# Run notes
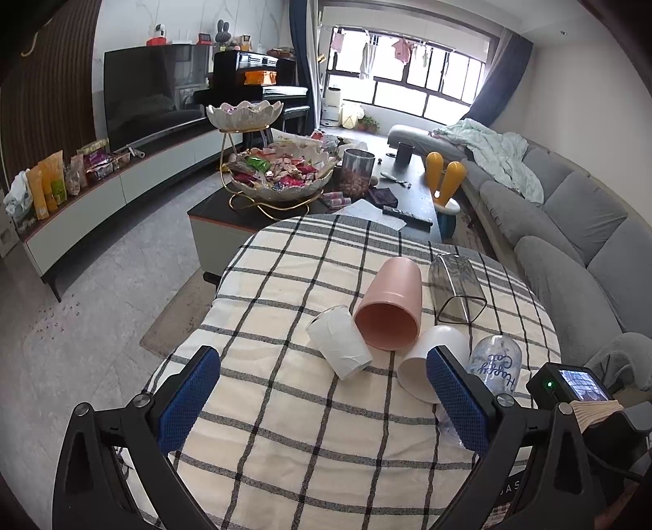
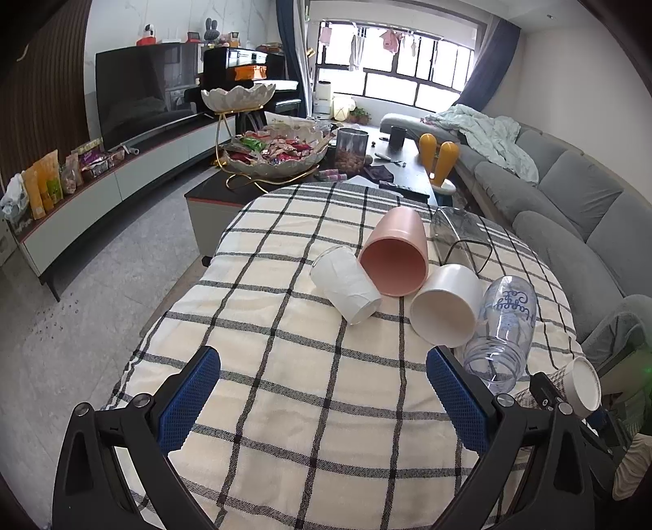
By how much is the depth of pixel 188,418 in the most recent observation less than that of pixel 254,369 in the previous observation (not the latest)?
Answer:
6.8 inches.
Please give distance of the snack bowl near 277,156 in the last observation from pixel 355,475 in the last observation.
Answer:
25.7 inches.
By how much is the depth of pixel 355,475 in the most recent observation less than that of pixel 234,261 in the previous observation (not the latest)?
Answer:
8.5 inches.
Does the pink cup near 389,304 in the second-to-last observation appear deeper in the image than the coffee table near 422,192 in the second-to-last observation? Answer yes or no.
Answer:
No.
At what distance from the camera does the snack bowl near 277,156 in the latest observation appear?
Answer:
23.0 inches.
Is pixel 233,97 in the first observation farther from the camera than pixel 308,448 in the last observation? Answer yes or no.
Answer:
Yes.
